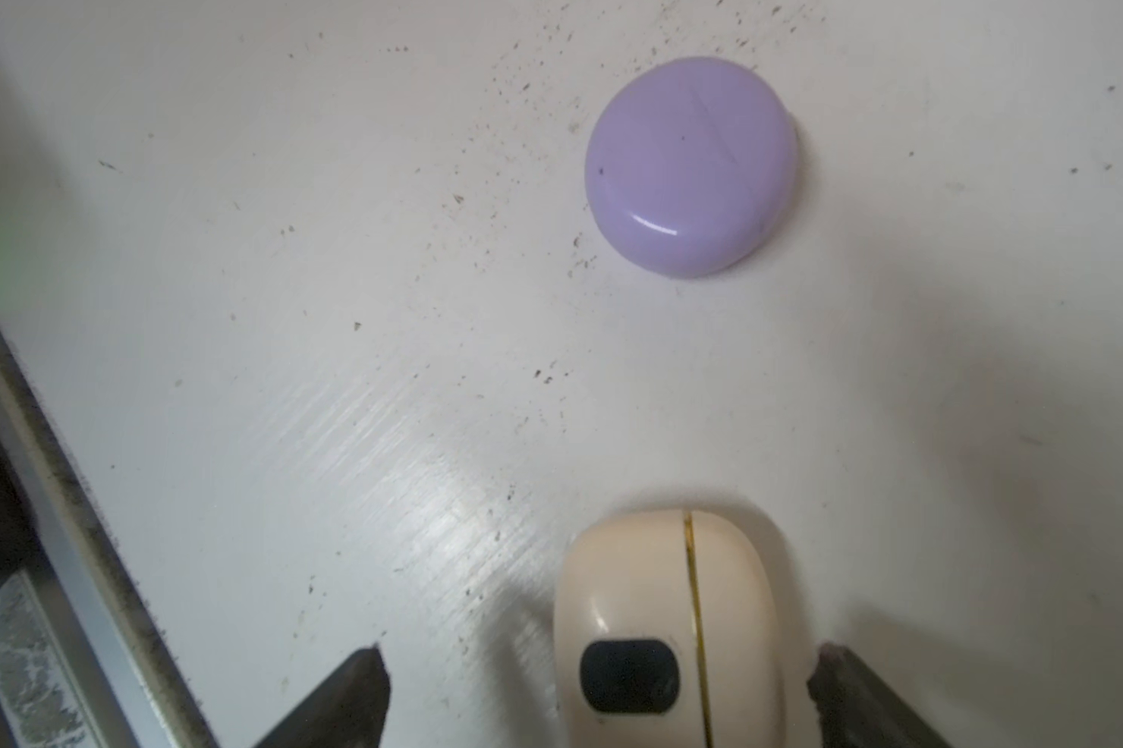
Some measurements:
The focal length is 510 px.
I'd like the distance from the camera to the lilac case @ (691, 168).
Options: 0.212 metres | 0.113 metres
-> 0.113 metres
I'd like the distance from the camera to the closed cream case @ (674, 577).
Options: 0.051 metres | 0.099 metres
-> 0.099 metres
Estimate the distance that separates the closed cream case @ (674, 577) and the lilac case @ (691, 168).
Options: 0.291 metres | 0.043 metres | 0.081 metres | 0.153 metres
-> 0.081 metres
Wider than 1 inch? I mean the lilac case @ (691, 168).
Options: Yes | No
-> Yes
